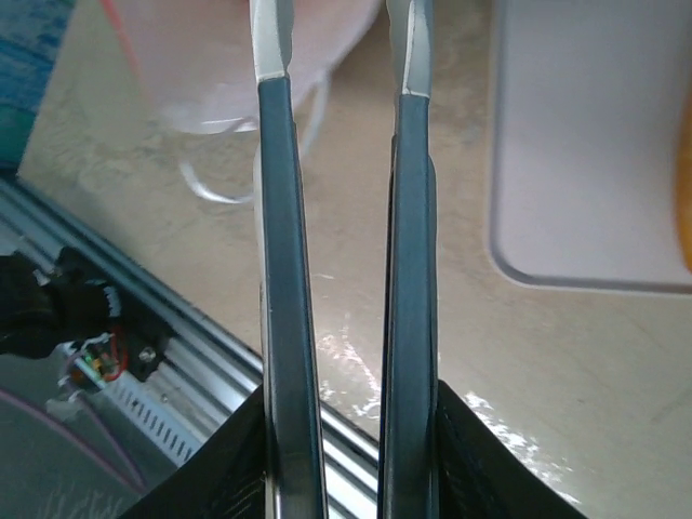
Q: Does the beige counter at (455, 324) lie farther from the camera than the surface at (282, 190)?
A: yes
